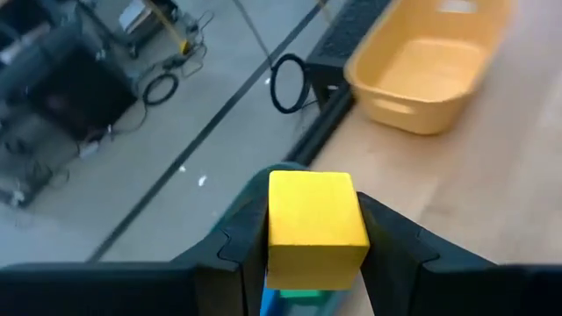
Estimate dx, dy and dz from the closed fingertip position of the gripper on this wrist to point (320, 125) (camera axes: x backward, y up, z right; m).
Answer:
(-0.184, 0.055, 0.029)

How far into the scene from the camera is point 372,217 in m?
0.084

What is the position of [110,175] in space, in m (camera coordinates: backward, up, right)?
(-1.648, -0.083, -1.009)

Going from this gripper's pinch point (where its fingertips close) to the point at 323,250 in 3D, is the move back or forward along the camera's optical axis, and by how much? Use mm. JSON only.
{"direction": "back", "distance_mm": 24}

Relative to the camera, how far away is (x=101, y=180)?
5.396 ft

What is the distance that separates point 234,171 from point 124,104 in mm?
1116

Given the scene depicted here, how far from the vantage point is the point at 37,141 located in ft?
6.790

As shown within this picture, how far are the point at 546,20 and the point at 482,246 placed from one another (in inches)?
10.37

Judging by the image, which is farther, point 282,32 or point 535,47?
point 282,32

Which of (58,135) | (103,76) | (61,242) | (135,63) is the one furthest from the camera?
(135,63)

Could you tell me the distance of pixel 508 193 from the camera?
0.722 feet

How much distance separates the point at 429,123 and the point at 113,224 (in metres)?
1.584

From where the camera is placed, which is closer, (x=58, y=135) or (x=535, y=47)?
(x=535, y=47)

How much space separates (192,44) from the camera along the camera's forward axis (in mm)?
2178

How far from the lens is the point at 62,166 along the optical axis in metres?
1.847

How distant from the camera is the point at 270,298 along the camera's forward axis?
0.657ft

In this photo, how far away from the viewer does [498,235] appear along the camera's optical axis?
207mm

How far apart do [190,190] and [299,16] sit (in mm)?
1374

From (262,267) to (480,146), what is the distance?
0.244 metres

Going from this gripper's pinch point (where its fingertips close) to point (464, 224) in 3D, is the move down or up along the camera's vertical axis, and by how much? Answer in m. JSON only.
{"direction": "down", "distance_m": 0.030}

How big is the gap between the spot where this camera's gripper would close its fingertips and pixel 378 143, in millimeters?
195

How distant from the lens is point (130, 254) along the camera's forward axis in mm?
1300

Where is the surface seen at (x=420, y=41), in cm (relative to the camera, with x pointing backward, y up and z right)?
(-33.0, 14.0, 16.0)

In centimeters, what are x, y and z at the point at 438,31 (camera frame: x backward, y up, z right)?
(-31.9, 14.7, 17.6)

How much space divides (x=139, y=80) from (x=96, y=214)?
109.3 centimetres

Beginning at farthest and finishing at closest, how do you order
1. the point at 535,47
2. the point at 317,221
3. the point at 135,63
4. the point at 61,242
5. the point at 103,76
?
the point at 135,63
the point at 103,76
the point at 61,242
the point at 535,47
the point at 317,221

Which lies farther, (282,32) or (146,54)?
(146,54)
